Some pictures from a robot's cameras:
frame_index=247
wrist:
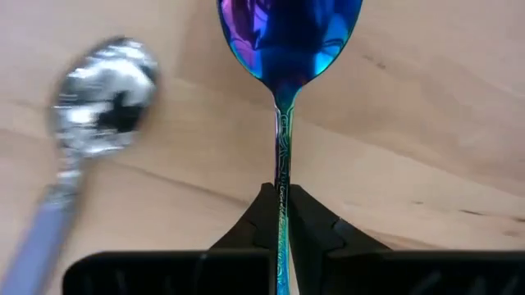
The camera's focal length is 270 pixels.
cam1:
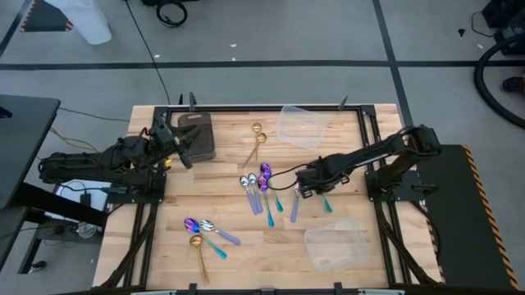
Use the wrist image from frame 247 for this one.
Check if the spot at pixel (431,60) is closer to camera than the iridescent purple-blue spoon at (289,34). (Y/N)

N

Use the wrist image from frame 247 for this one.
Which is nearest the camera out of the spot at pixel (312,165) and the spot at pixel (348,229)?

The spot at pixel (348,229)

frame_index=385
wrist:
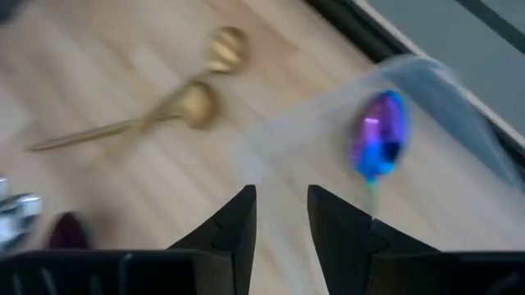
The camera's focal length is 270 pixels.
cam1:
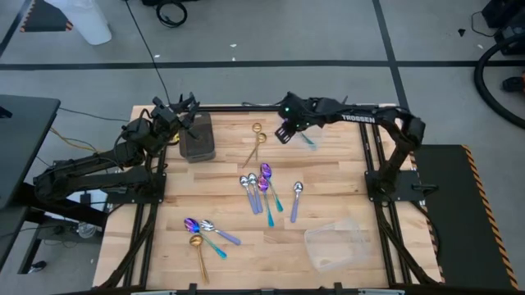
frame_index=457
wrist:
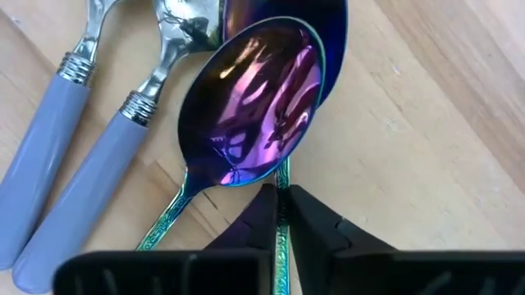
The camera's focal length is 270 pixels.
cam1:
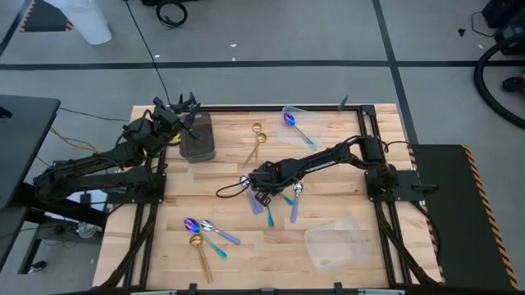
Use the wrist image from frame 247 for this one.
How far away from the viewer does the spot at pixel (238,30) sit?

Approx. 8.7 centimetres

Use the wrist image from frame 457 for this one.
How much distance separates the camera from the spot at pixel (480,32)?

Approx. 9.6 centimetres

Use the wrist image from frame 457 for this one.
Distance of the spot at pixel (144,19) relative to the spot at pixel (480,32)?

Approx. 12.1 centimetres

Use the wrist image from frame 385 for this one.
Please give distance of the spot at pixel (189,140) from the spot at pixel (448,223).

Approx. 22.9 centimetres

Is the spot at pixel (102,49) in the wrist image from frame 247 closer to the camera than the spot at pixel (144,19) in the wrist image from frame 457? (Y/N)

N

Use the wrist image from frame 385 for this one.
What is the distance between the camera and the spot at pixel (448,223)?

Approx. 21.8 centimetres

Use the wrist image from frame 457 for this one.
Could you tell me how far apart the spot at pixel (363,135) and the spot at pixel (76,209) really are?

Approx. 10.6 centimetres

